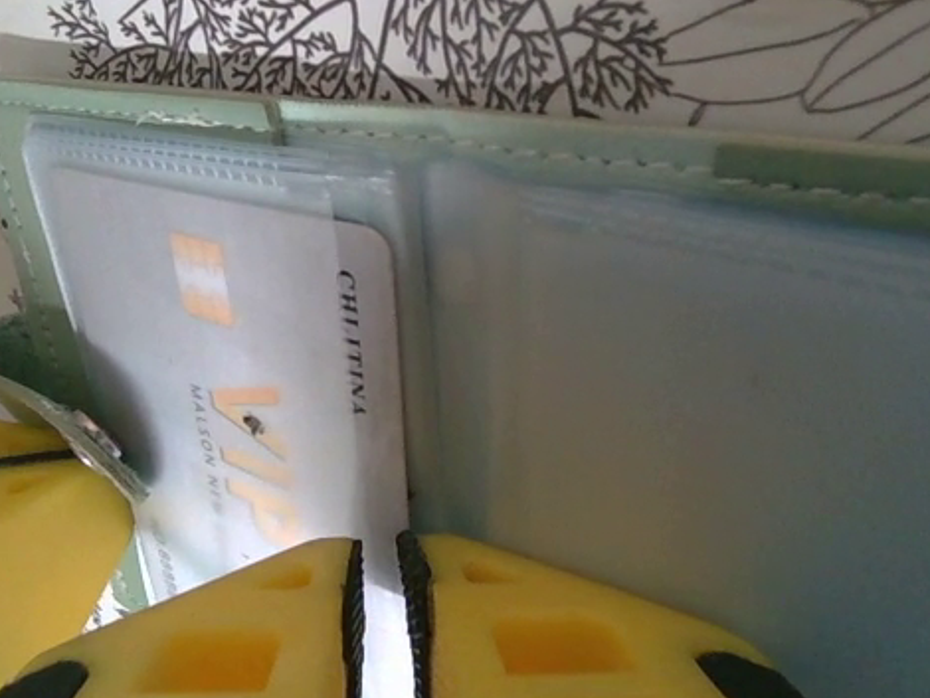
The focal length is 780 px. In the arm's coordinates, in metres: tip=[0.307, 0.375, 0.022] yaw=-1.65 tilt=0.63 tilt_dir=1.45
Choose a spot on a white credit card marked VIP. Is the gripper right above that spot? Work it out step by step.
White credit card marked VIP: pixel (236, 321)
Where the gripper would land: (393, 566)
Error right in the image: about -0.020 m
Error up in the image: about 0.028 m
Image right, in the arm's axes = (cos(yaw), sin(yaw)) = (cos(-1.65), sin(-1.65)) = (-0.079, -0.997)
Image up, in the arm's axes = (-sin(yaw), cos(yaw)) = (0.997, -0.079)
Move = error right * image right + error up * image up = -0.020 * (-0.079, -0.997) + 0.028 * (0.997, -0.079) = (0.029, 0.018) m
Target = tip + move = (0.307, 0.375) + (0.029, 0.018) = (0.336, 0.393) m
Distance to move = sqrt(0.029^2 + 0.018^2) = 0.034 m
Lined up (within 0.02 m)? 0.034 >= 0.02, so no
